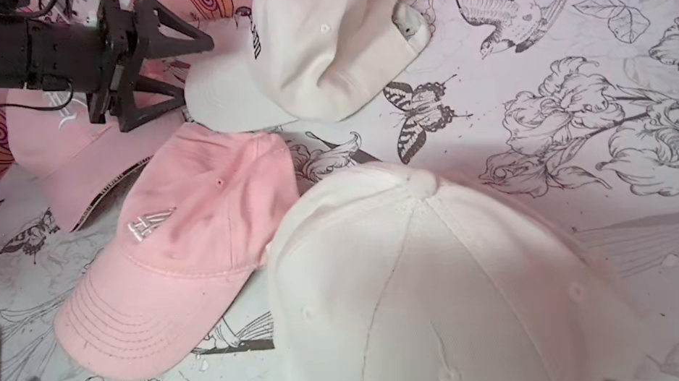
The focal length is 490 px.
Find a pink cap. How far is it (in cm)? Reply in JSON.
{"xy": [212, 194], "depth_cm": 39.2}
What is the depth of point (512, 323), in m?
0.18
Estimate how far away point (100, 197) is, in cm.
46.5
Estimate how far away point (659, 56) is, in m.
0.37
